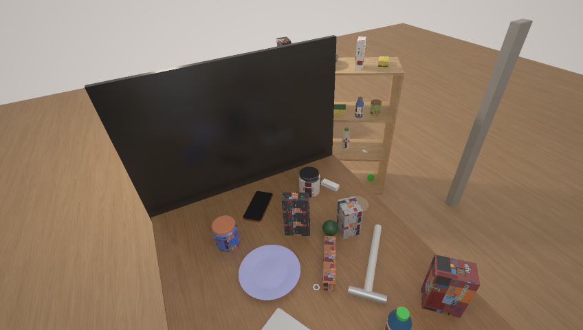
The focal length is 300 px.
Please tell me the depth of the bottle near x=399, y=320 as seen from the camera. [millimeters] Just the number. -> 736
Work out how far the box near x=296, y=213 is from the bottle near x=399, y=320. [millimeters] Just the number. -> 435
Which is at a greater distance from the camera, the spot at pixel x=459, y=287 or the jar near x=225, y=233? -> jar near x=225, y=233
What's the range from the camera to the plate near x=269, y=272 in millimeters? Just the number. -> 986
